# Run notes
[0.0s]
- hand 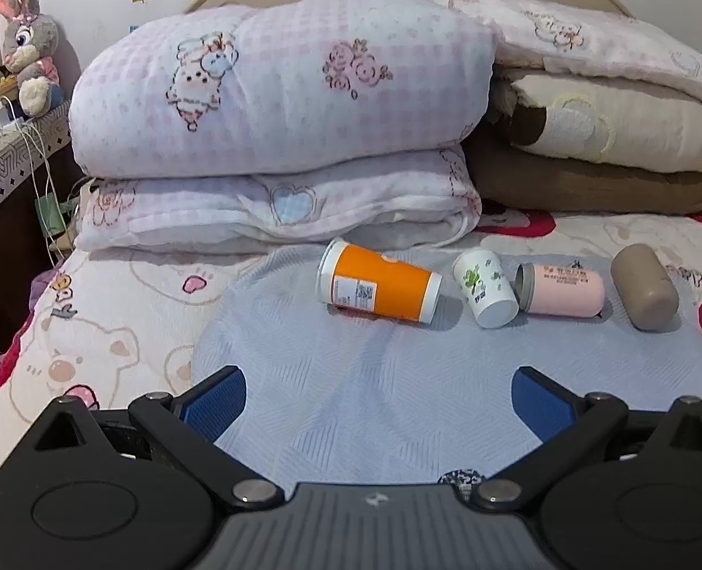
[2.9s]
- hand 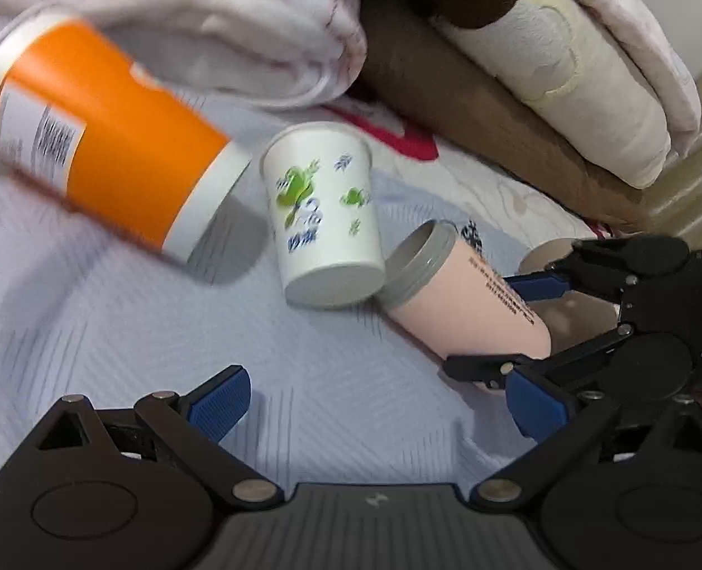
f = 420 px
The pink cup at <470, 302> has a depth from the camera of 21.7cm.
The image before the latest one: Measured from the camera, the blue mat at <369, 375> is 43.9cm away.
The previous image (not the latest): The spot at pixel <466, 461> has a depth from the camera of 35.3cm.
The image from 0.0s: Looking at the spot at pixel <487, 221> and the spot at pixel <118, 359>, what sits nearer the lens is the spot at pixel <118, 359>.
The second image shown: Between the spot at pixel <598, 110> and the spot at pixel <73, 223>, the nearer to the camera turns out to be the spot at pixel <73, 223>.
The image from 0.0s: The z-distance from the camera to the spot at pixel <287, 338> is 48.6cm.
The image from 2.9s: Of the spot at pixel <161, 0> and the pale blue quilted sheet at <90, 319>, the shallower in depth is the pale blue quilted sheet at <90, 319>.
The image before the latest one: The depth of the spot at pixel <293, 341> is 48.2cm.
